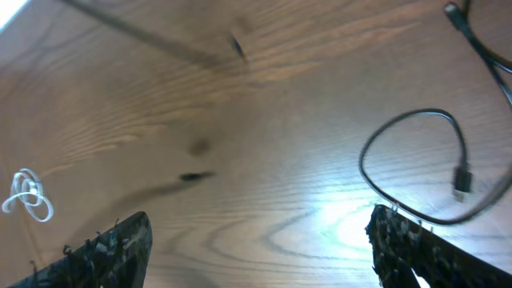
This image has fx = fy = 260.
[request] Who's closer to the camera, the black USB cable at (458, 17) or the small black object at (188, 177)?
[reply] The black USB cable
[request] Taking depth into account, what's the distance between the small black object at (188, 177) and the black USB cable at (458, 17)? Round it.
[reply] About 41 cm
